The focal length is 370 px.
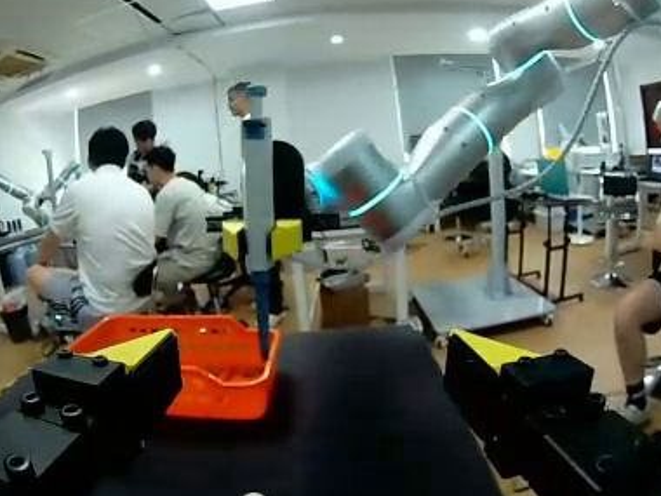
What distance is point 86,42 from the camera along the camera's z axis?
2752 millimetres

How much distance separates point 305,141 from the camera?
16.610 feet

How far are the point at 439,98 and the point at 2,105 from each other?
21.150ft

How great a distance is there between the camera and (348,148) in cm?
50.3

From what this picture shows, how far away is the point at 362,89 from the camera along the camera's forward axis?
4.932 m

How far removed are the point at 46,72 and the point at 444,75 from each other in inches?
219.08

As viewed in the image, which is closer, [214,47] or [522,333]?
[522,333]

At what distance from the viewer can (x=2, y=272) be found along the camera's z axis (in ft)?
10.952

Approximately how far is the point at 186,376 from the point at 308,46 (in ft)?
14.904

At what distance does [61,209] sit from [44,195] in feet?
6.560

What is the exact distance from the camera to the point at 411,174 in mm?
526

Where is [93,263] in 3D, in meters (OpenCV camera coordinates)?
(-0.971, 0.094, 1.299)

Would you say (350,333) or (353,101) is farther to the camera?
(353,101)

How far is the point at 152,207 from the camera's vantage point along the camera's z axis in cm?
160.4

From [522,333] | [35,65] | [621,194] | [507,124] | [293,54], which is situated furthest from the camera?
[293,54]

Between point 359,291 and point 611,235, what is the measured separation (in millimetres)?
2347

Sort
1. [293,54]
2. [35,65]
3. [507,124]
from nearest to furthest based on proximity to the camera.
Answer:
[507,124]
[35,65]
[293,54]

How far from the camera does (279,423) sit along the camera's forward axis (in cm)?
41.4

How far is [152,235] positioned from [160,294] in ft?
3.674

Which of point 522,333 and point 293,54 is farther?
point 293,54

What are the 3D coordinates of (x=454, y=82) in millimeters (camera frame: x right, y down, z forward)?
(1932, -2449, 4986)

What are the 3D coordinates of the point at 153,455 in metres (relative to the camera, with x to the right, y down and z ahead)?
(-0.196, 0.248, 0.344)

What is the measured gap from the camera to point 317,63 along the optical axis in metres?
4.820
